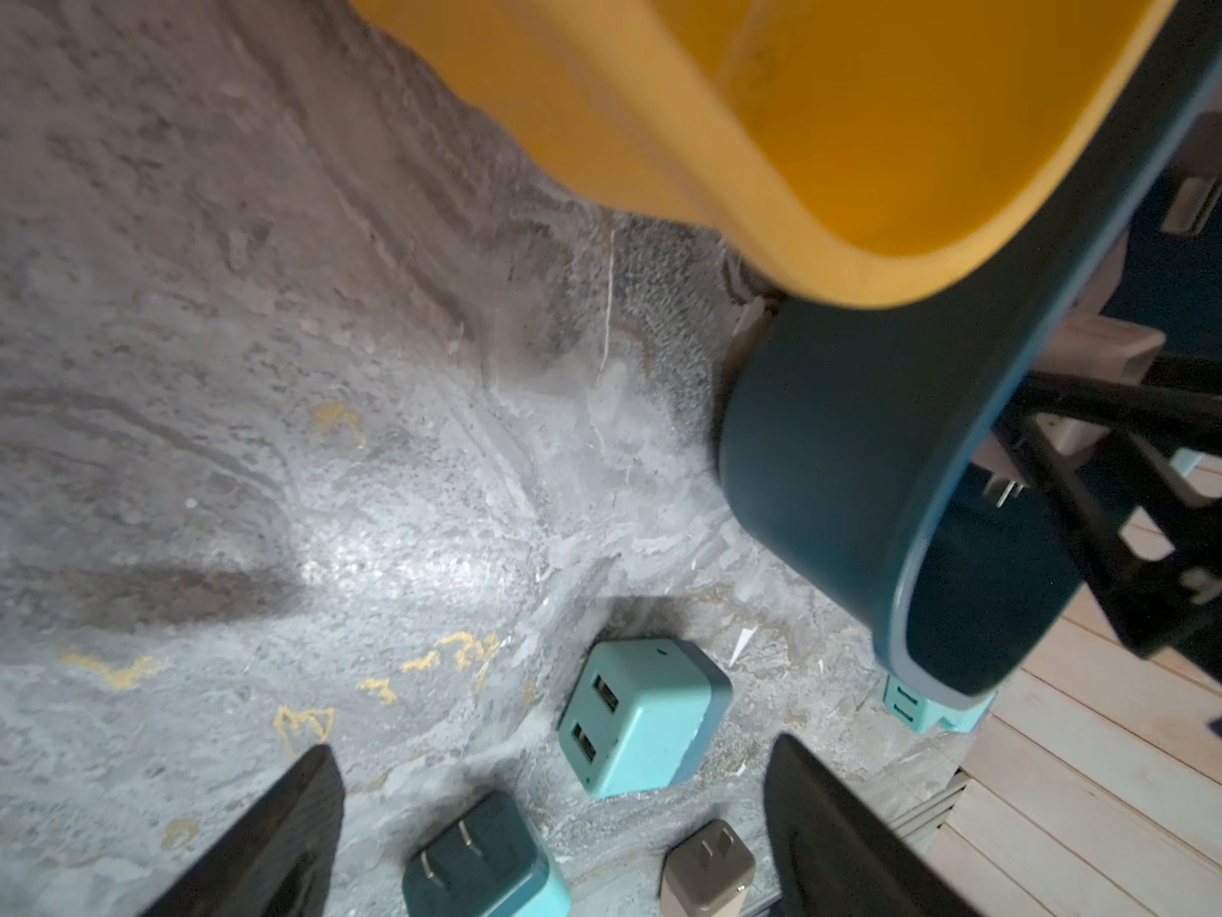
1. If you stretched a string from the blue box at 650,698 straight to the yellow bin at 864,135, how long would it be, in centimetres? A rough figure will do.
The distance is about 14 cm.
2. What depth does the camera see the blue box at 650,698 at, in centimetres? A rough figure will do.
Somewhere near 15 cm.
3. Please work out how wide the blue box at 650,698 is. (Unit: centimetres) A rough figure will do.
It measures about 5 cm.
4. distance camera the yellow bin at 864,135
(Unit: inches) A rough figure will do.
Looks like 4 in.
